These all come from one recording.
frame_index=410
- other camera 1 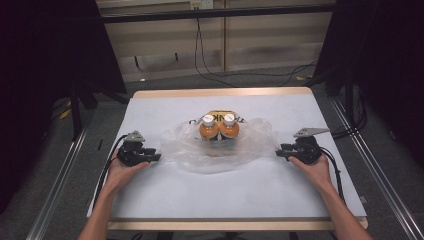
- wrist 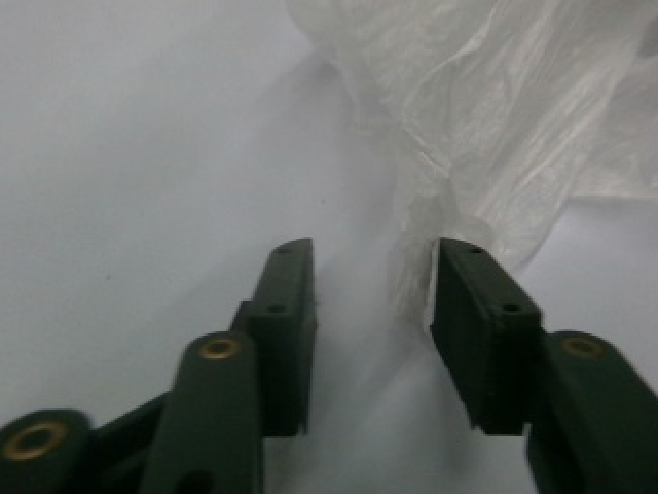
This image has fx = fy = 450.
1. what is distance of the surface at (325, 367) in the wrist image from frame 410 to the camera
The camera is 4.5 in from the surface at (325, 367) in the wrist image from frame 410.
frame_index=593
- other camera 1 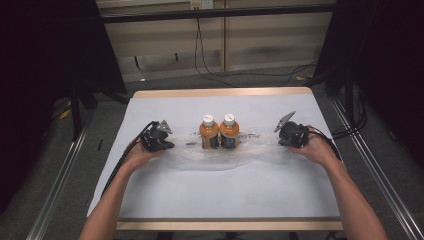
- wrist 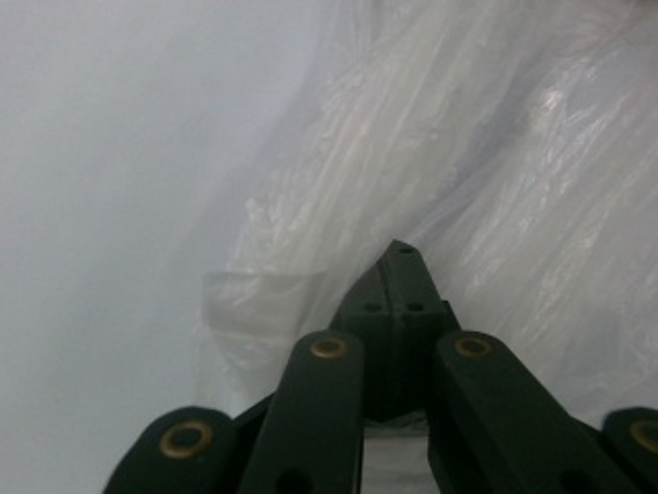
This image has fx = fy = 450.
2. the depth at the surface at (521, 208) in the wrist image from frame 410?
4.6 in.
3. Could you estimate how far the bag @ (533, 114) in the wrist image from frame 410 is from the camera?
The depth is 5.2 in.
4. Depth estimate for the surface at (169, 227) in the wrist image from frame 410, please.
That's 5.0 in.
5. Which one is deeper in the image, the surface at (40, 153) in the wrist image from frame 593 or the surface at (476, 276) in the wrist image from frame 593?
The surface at (40, 153) in the wrist image from frame 593 is the farther one.
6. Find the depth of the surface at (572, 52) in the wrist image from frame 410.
The depth is 5.7 in.
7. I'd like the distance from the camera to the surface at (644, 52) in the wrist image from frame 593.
Roughly 3.9 in.
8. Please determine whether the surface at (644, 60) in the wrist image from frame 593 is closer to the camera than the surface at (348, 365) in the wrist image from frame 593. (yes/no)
No.
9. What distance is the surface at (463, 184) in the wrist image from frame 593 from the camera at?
It's 4.0 in away.
